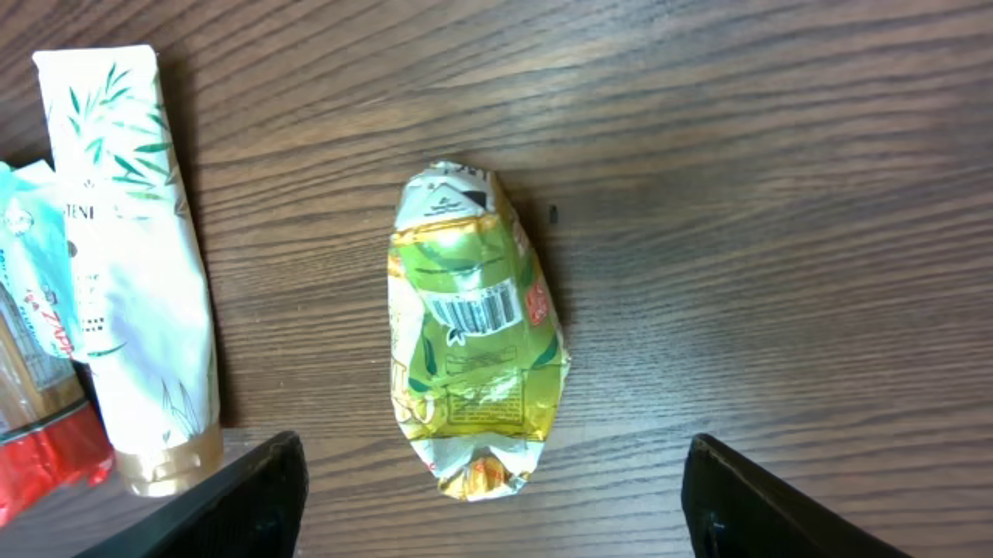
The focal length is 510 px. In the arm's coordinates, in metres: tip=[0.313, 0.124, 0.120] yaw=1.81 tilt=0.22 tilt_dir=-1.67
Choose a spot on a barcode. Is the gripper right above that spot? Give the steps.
Barcode: at (477, 312)
Spot straight below the gripper: (550, 280)
Error right in the picture: about -0.020 m
Error up in the picture: about -0.003 m
Picture right, in the arm's axes = (cos(yaw), sin(yaw)) = (cos(1.81), sin(1.81)) = (-0.237, 0.972)
Picture up, in the arm's axes = (-sin(yaw), cos(yaw)) = (-0.972, -0.237)
Move = error right * picture right + error up * picture up = -0.020 * (-0.237, 0.972) + (-0.003) * (-0.972, -0.237) = (0.008, -0.019) m
New position = tip + move = (0.313, 0.124) + (0.008, -0.019) = (0.321, 0.105) m
Length of the move = sqrt(0.008^2 + (-0.019)^2) = 0.021 m
Lined up (within 0.02 m)? 0.021 >= 0.02, so no
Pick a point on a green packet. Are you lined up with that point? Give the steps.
Green packet: at (481, 355)
Spot straight below the gripper: (550, 280)
Error right in the picture: about -0.020 m
Error up in the picture: about -0.021 m
Picture right, in the arm's axes = (cos(yaw), sin(yaw)) = (cos(1.81), sin(1.81)) = (-0.237, 0.972)
Picture up, in the arm's axes = (-sin(yaw), cos(yaw)) = (-0.972, -0.237)
Move = error right * picture right + error up * picture up = -0.020 * (-0.237, 0.972) + (-0.021) * (-0.972, -0.237) = (0.025, -0.014) m
New position = tip + move = (0.313, 0.124) + (0.025, -0.014) = (0.338, 0.110) m
Length of the move = sqrt(0.025^2 + (-0.014)^2) = 0.029 m
Lined up (within 0.02 m)? 0.029 >= 0.02, so no
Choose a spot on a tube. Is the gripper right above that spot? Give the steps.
Tube: at (143, 301)
Spot straight below the gripper: (550, 280)
Error right in the picture: about -0.185 m
Error up in the picture: about -0.026 m
Picture right, in the arm's axes = (cos(yaw), sin(yaw)) = (cos(1.81), sin(1.81)) = (-0.237, 0.972)
Picture up, in the arm's axes = (-sin(yaw), cos(yaw)) = (-0.972, -0.237)
Move = error right * picture right + error up * picture up = -0.185 * (-0.237, 0.972) + (-0.026) * (-0.972, -0.237) = (0.069, -0.174) m
New position = tip + move = (0.313, 0.124) + (0.069, -0.174) = (0.382, -0.050) m
Length of the move = sqrt(0.069^2 + (-0.174)^2) = 0.187 m
Lined up (within 0.02 m)? 0.187 >= 0.02, so no
